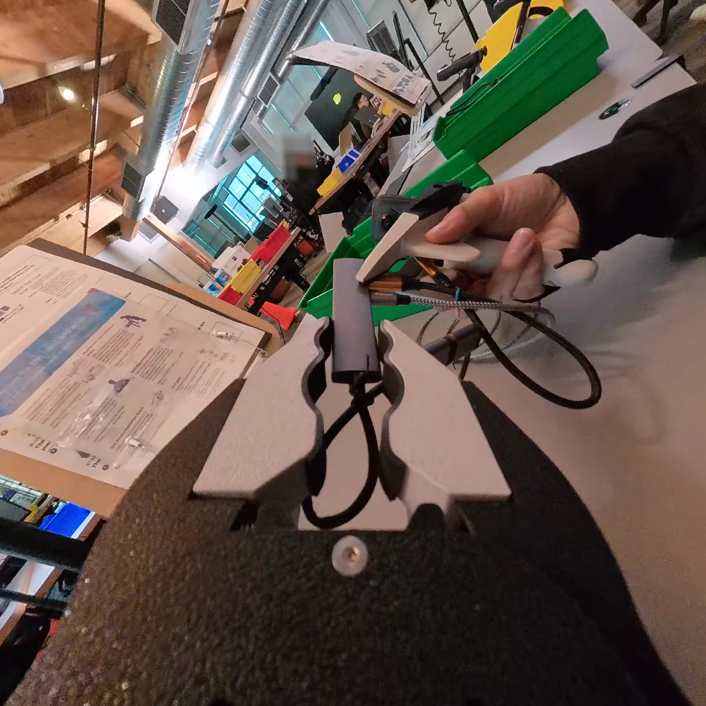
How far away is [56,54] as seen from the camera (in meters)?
2.66

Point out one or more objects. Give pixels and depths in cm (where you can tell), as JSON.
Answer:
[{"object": "board", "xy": [114, 363], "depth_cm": 42.6}, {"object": "slim grey hub", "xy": [351, 305], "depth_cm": 15.9}, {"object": "grey table", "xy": [630, 439], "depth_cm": 18.0}, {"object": "silver braided cable", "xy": [458, 303]}, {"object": "gold-coloured plug", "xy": [385, 284], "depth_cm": 18.0}]

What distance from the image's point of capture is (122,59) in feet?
12.31

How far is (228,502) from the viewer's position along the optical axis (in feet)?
0.20

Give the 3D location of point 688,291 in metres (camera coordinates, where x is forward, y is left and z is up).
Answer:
(0.208, -0.236, 0.044)

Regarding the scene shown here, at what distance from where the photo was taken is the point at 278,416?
82mm

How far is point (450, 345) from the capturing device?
0.487ft

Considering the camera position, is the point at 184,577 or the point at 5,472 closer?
the point at 184,577

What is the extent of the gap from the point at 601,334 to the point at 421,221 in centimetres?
17.0

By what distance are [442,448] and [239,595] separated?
0.165 ft

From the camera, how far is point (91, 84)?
357.5cm

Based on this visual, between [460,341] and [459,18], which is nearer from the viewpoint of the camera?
[460,341]

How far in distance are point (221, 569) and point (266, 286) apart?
7.338ft

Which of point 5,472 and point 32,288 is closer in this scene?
point 5,472

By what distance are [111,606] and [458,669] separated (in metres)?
0.05

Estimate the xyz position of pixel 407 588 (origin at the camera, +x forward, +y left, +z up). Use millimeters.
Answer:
(46, -9, -37)

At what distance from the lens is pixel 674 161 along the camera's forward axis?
0.20 meters

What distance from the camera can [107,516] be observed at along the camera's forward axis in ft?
1.13
